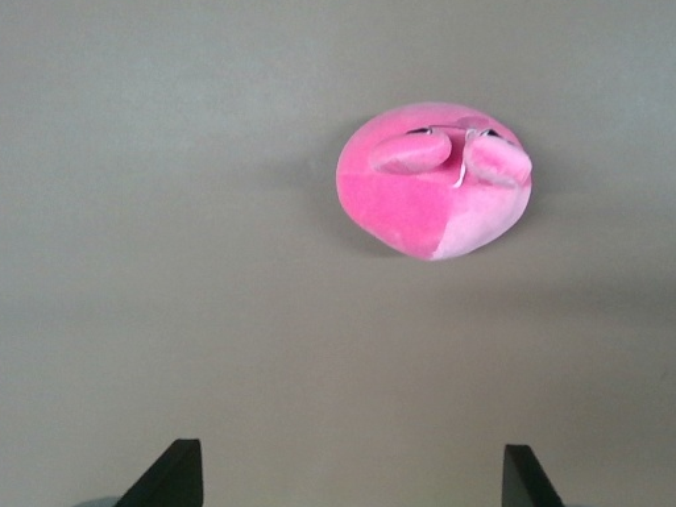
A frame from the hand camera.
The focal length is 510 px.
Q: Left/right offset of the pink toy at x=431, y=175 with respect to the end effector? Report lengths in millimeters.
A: right 47mm
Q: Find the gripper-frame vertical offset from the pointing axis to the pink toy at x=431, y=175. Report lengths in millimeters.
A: up 126mm
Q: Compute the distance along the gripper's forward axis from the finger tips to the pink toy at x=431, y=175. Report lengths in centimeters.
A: 25cm
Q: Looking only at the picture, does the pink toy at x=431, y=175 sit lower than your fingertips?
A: no
